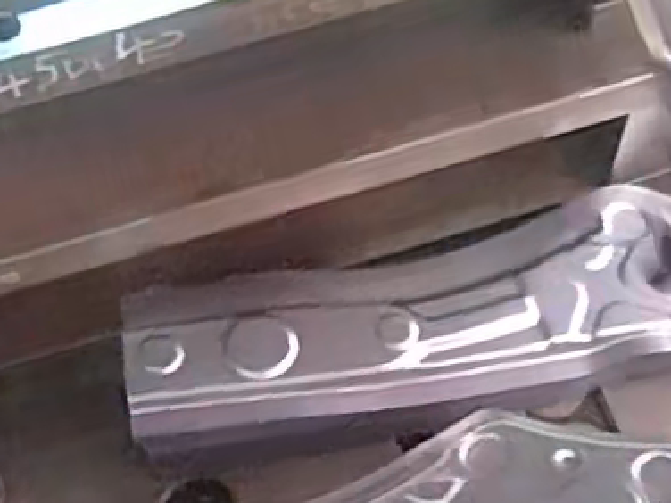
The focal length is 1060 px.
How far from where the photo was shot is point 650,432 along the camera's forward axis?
2.282 feet

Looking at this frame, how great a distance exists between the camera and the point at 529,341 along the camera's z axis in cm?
64.6

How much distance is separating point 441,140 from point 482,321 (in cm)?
11.4

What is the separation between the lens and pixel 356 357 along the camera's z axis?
0.63 metres

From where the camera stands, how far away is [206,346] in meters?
0.64

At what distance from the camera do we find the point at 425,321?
2.130 feet

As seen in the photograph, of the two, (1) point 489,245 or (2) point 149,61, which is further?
(1) point 489,245

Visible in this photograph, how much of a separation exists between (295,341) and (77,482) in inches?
8.29

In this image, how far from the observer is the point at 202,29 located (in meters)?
0.59

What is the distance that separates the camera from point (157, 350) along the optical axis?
635 millimetres

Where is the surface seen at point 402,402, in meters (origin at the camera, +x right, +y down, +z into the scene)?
(0.041, 0.093, 0.652)

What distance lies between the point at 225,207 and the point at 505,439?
0.22m

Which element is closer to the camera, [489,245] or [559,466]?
[559,466]

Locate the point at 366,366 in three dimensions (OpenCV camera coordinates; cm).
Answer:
(1.9, 6.9, 63.5)

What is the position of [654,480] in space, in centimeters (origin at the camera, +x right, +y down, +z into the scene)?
(17.8, 12.8, 58.3)

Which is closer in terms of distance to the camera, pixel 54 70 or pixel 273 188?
pixel 54 70

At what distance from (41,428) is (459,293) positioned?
0.30 metres

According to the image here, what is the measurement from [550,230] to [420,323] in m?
0.12

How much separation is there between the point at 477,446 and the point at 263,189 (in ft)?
0.66

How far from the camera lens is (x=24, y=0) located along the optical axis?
583mm

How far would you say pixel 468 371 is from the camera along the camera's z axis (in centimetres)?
65.0
